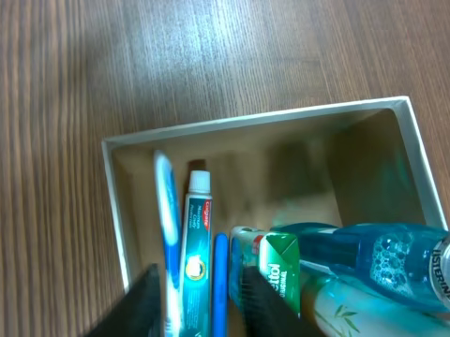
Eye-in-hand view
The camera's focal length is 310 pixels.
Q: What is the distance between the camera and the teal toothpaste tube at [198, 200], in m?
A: 0.243
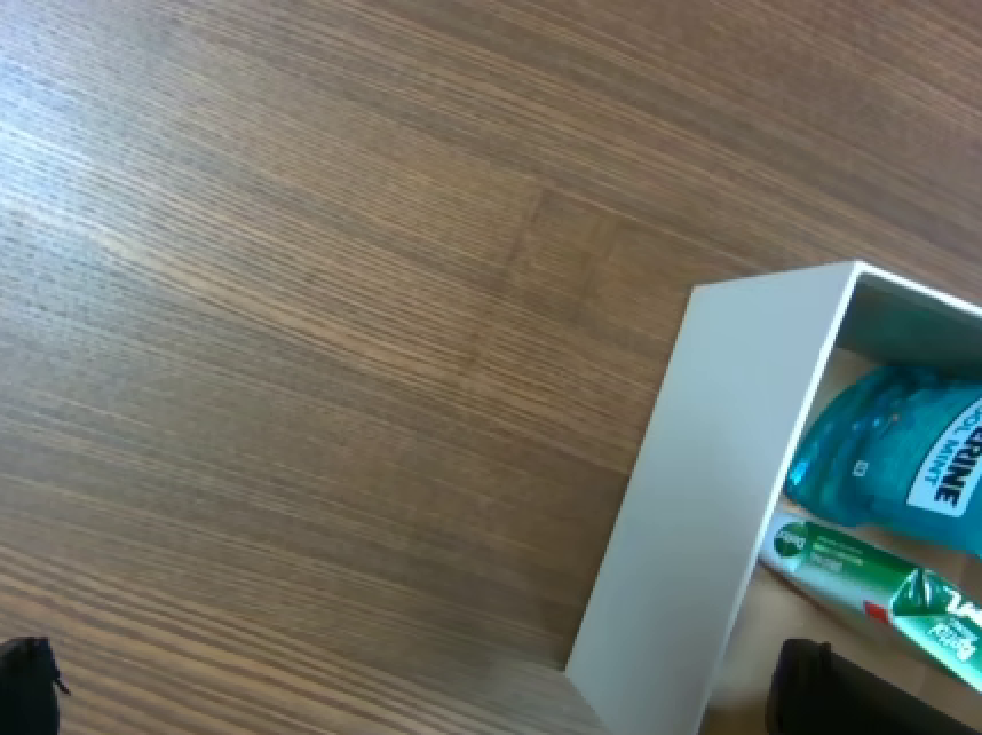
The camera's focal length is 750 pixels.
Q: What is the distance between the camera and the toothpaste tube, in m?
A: 0.267
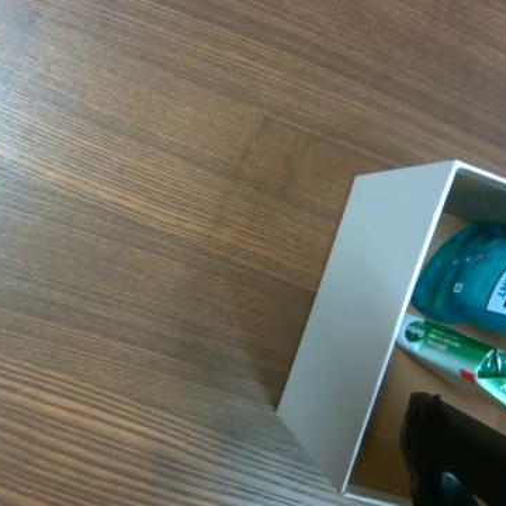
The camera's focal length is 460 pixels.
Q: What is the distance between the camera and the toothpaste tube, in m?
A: 0.272
